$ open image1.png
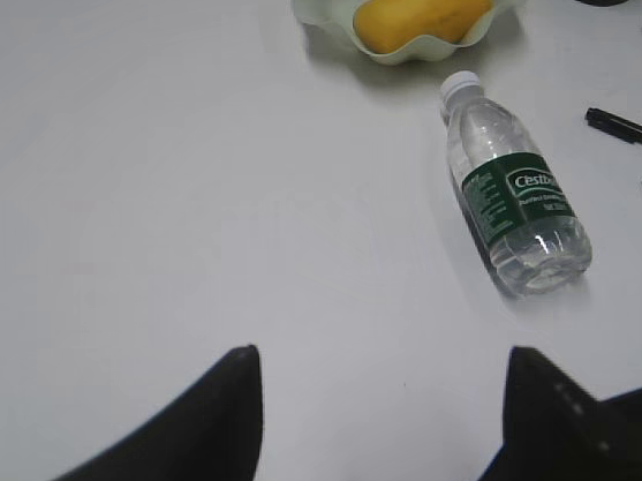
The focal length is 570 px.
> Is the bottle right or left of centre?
right
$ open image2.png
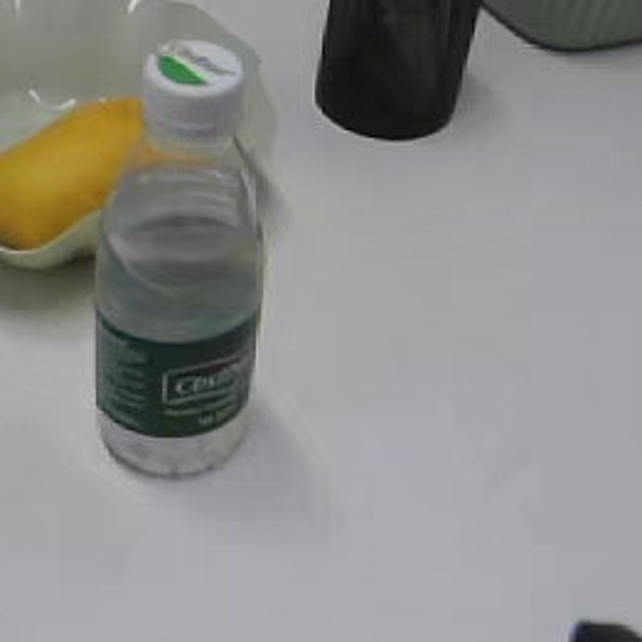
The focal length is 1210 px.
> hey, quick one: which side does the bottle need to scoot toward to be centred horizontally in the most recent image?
right
